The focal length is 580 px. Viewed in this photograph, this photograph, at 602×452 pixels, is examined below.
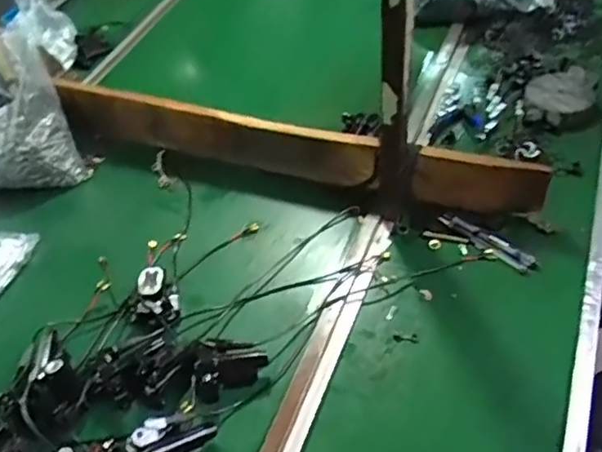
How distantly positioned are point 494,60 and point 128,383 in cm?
83.1

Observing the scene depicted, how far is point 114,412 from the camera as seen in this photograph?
663 mm

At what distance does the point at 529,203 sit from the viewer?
29.12 inches

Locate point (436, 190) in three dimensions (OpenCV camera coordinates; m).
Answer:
(0.183, -0.048, 0.781)

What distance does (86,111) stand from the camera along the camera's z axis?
3.195ft

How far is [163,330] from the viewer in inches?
27.36

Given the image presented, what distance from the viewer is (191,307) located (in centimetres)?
74.6

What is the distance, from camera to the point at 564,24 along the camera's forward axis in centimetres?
108.5

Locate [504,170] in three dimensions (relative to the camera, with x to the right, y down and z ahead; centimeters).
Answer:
(25.1, -6.8, 71.5)

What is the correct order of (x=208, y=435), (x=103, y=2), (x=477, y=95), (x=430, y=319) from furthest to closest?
1. (x=103, y=2)
2. (x=477, y=95)
3. (x=430, y=319)
4. (x=208, y=435)

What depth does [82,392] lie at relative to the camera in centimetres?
65.7

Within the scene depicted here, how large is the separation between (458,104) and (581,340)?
0.447 metres

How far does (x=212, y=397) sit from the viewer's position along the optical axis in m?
0.654

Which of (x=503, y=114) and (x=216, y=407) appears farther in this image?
(x=503, y=114)

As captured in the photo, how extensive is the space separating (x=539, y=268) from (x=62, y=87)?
795 mm

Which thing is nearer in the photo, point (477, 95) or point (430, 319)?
point (430, 319)

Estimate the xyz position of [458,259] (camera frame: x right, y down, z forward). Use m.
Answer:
(0.203, 0.043, 0.747)

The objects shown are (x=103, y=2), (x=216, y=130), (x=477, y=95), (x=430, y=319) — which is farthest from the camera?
(x=103, y=2)

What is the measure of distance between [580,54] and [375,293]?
1.875 ft

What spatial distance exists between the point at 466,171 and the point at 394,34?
218mm

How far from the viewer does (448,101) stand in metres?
0.971

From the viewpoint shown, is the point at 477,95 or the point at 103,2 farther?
the point at 103,2

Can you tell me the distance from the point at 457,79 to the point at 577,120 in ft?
0.756
